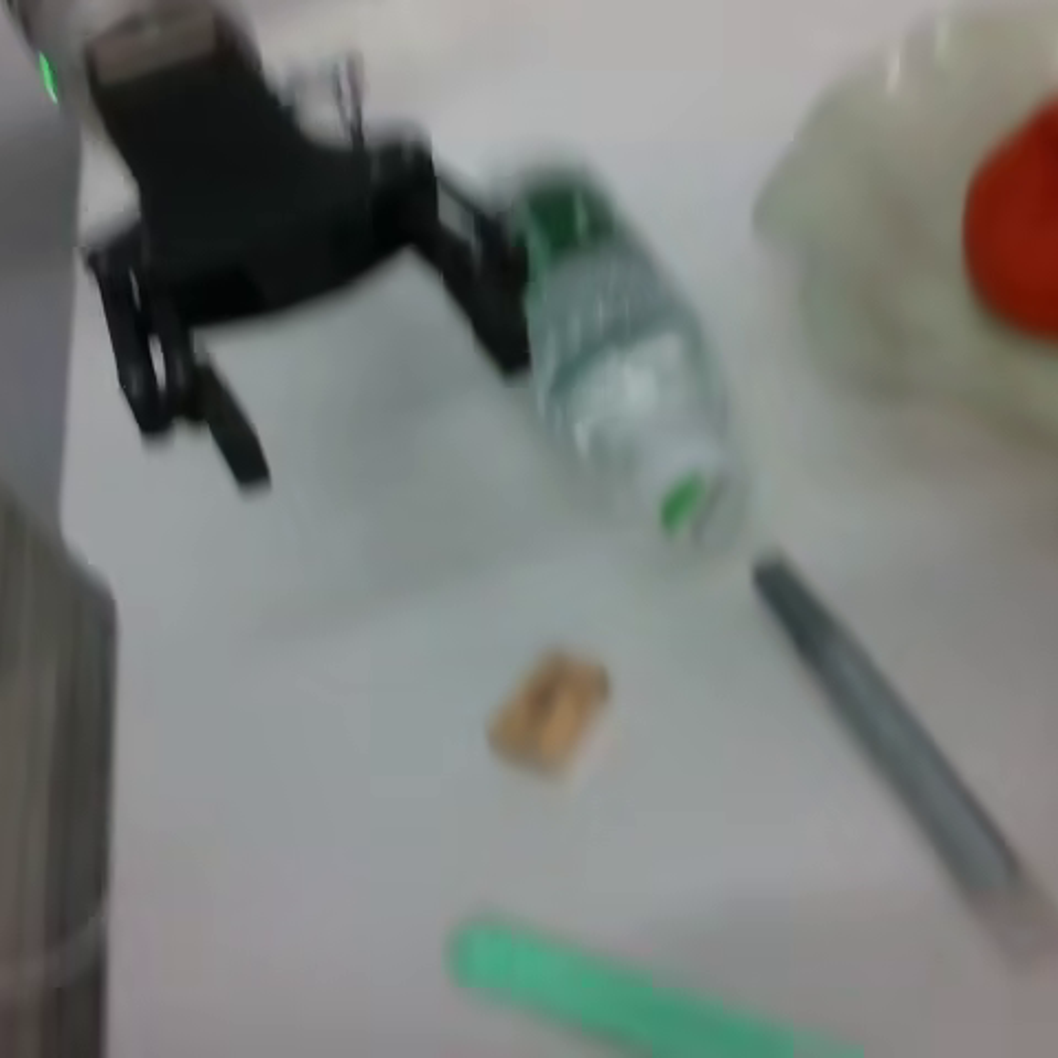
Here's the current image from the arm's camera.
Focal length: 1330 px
**Camera distance of the bottle at 627,384?**
39.5 cm

**Width of the bottle at 627,384 please.**
5.5 cm

